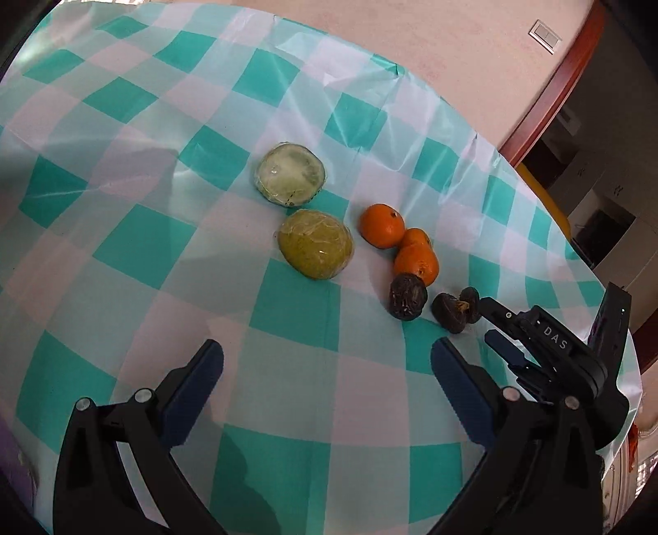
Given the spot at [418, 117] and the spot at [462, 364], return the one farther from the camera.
The spot at [418, 117]

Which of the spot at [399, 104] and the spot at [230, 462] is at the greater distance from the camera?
The spot at [399, 104]

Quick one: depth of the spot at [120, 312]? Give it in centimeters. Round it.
10 cm

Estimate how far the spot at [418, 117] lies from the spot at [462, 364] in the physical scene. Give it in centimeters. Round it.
27 cm

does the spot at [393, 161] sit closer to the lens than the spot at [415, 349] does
Nope

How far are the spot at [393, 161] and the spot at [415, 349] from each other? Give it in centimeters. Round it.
20 cm

